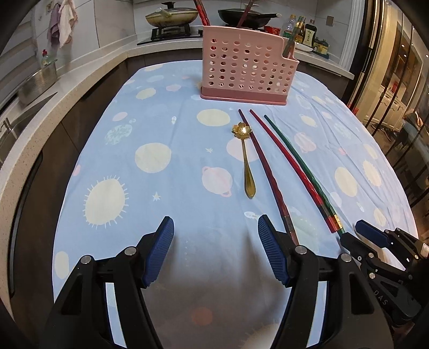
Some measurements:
- Roughly how far is the spot at (262, 196) from the table near (172, 188) in the actual scene?
[A] 3.9 inches [B] 5.6 inches [C] 2.0 inches [D] 2.8 inches
- A
- Roughly how far is the dark red stick near (268, 174) from the spot at (158, 159) in the actual scene?
[A] 11.9 inches [B] 5.4 inches
- B
- Roughly how far is the spot at (88, 246) from the pink holder near (247, 73) in the actual scene?
[A] 13.7 inches [B] 6.7 inches [C] 56.5 inches [D] 27.8 inches
- A
